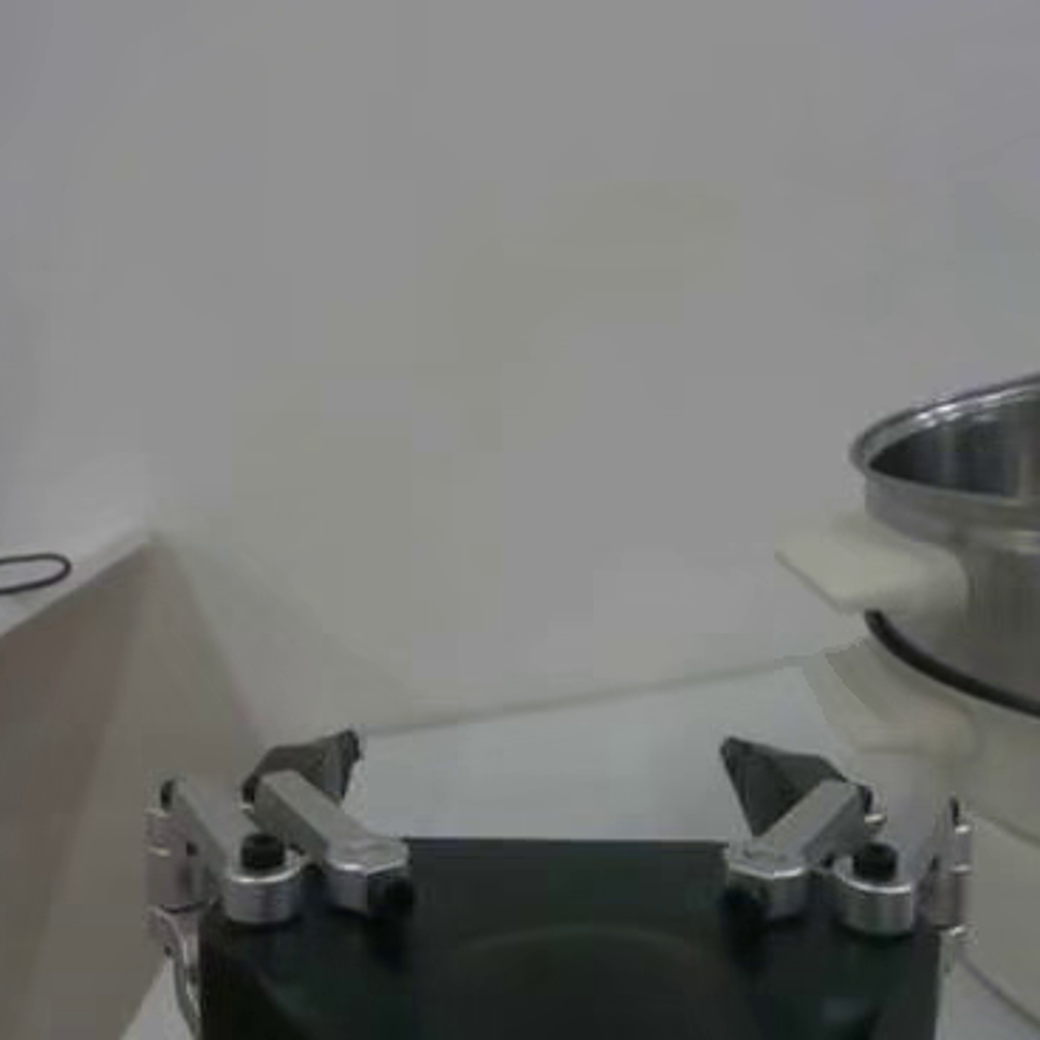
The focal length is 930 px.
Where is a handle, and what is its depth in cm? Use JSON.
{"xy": [871, 569], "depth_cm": 34.5}
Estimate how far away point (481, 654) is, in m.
0.728
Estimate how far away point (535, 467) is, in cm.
69.6
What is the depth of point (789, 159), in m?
0.638
